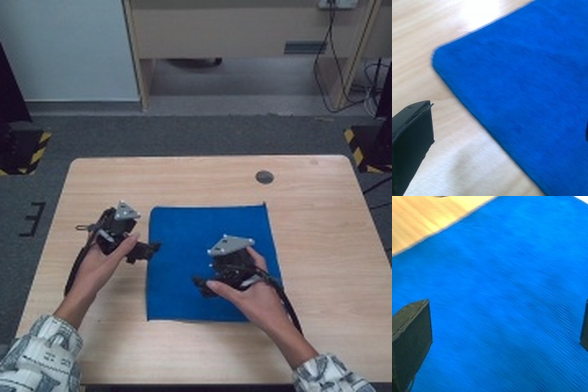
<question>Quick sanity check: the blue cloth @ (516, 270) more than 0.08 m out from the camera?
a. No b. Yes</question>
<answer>b</answer>
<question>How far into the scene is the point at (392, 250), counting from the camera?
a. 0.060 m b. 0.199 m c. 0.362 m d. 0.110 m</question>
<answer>b</answer>
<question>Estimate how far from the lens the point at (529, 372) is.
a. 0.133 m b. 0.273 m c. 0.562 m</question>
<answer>a</answer>
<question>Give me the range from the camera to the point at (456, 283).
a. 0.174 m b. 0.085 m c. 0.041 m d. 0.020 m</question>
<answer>a</answer>
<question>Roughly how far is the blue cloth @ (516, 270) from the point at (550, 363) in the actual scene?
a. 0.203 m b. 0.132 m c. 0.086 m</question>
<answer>c</answer>
